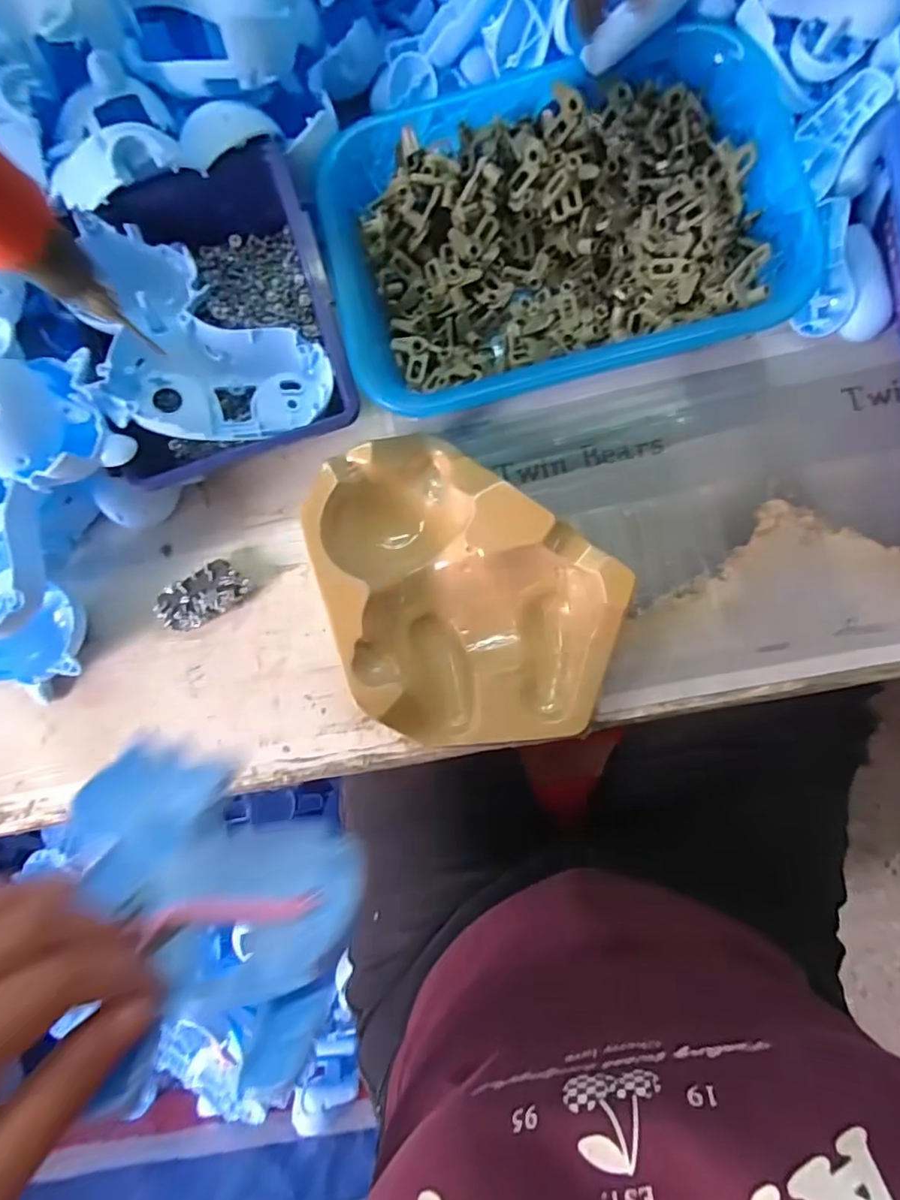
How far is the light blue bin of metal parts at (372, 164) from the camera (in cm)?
34.3
